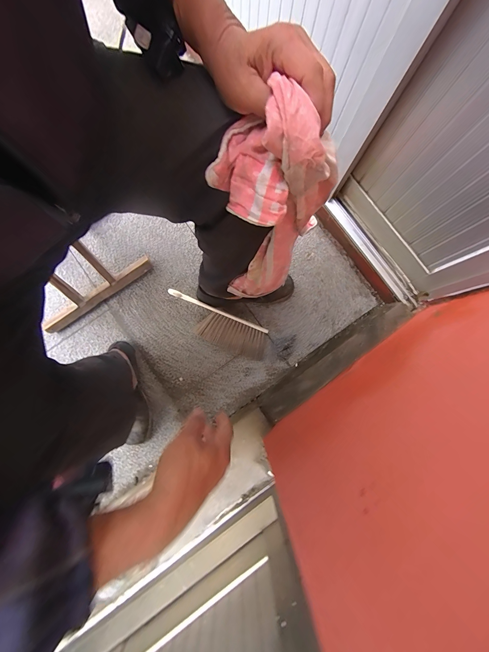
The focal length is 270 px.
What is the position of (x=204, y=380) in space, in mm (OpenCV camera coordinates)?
(-107, 144, 730)

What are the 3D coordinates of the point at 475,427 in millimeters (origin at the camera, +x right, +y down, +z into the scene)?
(410, 180, 488)

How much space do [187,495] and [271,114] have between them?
349 millimetres

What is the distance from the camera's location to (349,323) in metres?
0.753

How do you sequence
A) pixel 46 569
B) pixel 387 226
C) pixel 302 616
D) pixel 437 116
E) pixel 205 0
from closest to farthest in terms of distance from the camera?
pixel 46 569 < pixel 205 0 < pixel 302 616 < pixel 437 116 < pixel 387 226

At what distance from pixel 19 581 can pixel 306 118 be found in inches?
15.23

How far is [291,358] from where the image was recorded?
2.419 ft

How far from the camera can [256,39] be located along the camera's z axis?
245 millimetres

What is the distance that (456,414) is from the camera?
507 mm

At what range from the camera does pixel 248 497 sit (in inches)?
23.77

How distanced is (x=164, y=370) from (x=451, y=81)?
2.594 feet

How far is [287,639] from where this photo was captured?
343mm

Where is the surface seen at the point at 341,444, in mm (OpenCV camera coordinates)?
(199, 244, 565)

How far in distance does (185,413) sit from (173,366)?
12.6cm

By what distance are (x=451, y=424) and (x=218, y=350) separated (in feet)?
1.701

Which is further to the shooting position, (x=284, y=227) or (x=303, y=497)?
(x=303, y=497)

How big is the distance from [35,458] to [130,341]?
0.447m

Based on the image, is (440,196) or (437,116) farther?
(440,196)

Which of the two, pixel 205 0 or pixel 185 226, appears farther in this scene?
pixel 185 226

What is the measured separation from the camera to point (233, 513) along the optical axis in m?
0.598

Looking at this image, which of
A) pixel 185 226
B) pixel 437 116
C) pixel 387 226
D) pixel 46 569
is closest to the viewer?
pixel 46 569

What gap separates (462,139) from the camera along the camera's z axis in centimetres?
45.8

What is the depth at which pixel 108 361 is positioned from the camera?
0.552 meters
